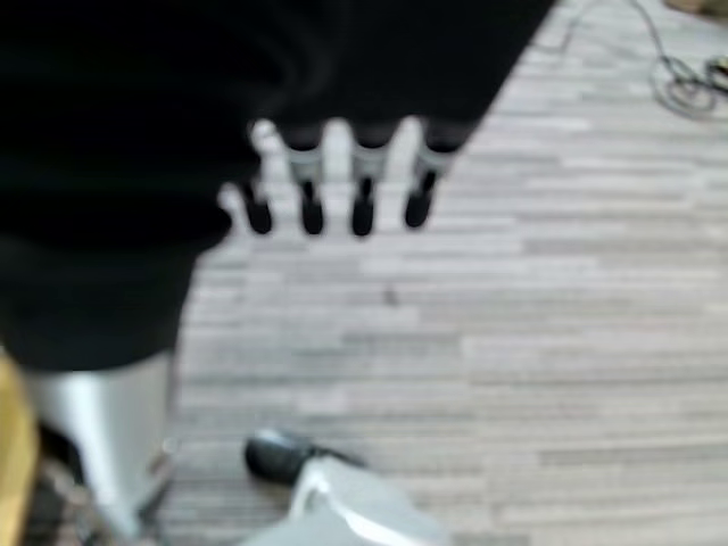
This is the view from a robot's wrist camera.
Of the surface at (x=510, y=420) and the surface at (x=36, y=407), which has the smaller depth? surface at (x=36, y=407)
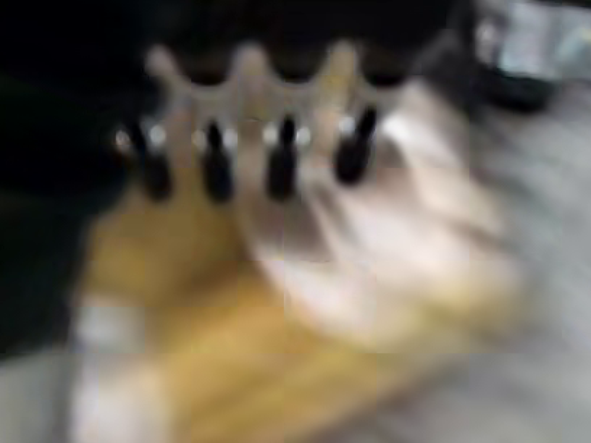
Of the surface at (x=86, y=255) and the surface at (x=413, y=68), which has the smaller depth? surface at (x=413, y=68)
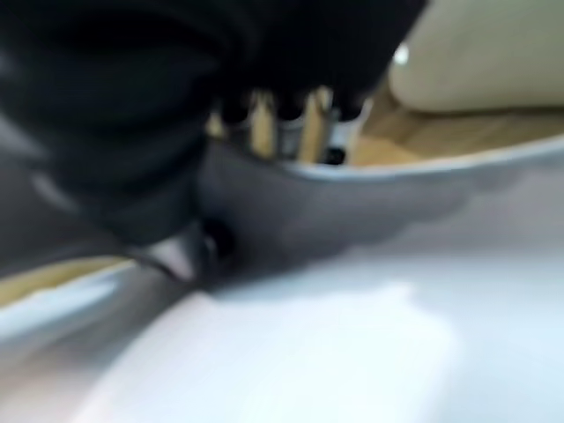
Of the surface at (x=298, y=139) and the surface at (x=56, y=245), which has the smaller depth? surface at (x=56, y=245)
